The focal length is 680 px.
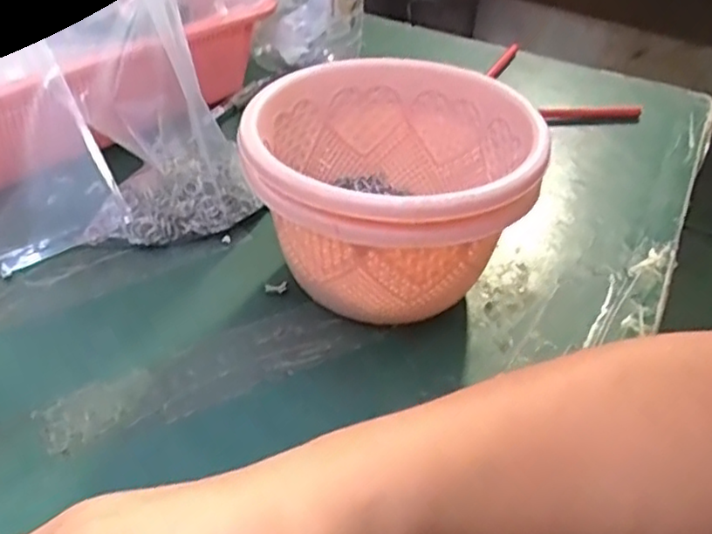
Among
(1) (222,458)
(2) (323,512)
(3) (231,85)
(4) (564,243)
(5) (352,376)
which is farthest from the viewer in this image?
(3) (231,85)

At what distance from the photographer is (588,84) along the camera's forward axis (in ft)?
1.992

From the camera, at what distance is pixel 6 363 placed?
338 mm

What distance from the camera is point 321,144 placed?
1.306ft

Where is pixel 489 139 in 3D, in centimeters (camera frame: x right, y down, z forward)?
(7.4, -7.0, 37.7)

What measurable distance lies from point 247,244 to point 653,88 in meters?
0.376

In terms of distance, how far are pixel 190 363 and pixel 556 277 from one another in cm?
21.5

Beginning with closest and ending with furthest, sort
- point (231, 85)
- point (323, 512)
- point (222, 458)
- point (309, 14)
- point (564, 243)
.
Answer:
point (323, 512) → point (222, 458) → point (564, 243) → point (231, 85) → point (309, 14)

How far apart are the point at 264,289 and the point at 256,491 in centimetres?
20.1

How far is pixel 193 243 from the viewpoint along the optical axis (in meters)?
0.415

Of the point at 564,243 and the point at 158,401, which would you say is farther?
the point at 564,243

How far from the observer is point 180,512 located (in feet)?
0.592

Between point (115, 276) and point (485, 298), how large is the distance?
21.2 centimetres

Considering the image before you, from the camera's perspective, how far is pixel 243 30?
19.48 inches

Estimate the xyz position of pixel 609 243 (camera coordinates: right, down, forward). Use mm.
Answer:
(161, -15, 433)

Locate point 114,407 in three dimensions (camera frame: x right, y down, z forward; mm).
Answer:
(-114, 66, 322)

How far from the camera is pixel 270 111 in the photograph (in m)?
0.354

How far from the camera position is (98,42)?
37.8 centimetres

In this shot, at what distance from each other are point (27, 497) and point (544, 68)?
54.1 centimetres

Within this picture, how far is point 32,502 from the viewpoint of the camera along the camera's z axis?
281mm

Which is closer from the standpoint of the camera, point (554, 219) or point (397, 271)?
point (397, 271)

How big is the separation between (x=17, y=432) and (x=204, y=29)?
11.53 inches

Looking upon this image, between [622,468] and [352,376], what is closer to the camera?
[622,468]
